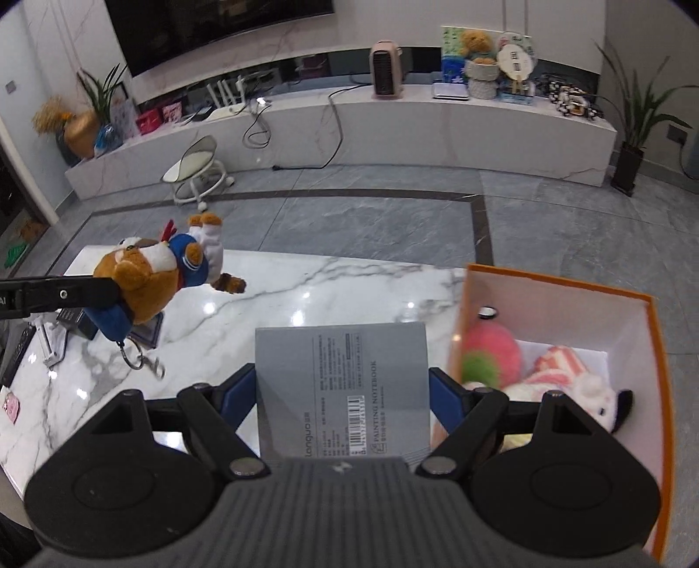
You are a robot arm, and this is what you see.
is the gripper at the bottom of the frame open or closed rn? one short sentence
It's partly open, with its fingers on either side of a grey notebook.

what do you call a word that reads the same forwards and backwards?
A palindrome

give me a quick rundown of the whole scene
A black gripper with blue pads is in front of a white table with grey veining, with a grey painting notebook at its fingers. An open box of plush toys sits on the right, and another gripper on the left has a brown plush toy with a keyring. Behind is a grey tiled floor with a small white chair, plus a long low ledge holding plants, decorations and a wall-mounted screen above it.

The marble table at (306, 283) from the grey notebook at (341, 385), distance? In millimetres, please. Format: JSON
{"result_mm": 333}

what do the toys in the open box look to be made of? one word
Fabric

